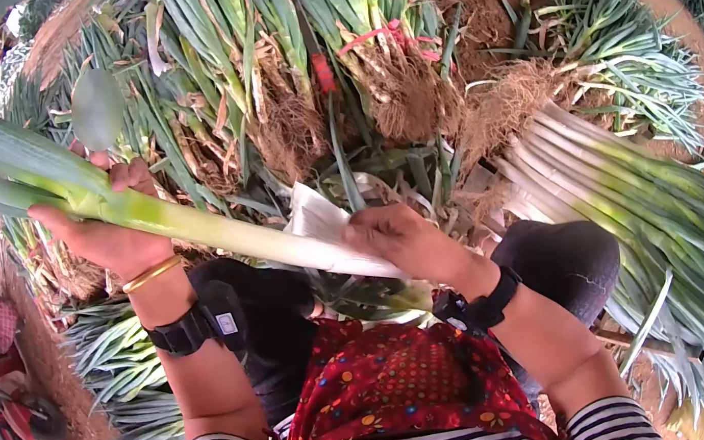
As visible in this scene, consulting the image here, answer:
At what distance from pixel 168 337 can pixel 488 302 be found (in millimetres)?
300

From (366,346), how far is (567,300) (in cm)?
30.3

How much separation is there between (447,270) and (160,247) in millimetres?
257

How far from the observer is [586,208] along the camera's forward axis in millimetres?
437

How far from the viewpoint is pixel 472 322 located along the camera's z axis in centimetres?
31.8

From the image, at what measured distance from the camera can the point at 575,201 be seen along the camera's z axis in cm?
45.0

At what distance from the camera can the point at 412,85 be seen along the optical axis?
693mm

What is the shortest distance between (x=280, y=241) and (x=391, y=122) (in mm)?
544

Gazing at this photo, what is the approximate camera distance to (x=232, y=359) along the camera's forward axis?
11.47 inches

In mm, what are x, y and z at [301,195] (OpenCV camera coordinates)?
(-52, -26, 321)

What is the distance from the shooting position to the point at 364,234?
28.2 centimetres

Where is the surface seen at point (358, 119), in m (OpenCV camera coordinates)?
(0.014, -0.250, 0.754)

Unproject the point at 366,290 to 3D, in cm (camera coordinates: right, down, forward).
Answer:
(3.5, 16.8, 74.0)

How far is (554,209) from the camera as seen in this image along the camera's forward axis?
484 millimetres

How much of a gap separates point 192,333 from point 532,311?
0.32m

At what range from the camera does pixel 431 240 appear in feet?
0.91

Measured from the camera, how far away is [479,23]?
924 mm
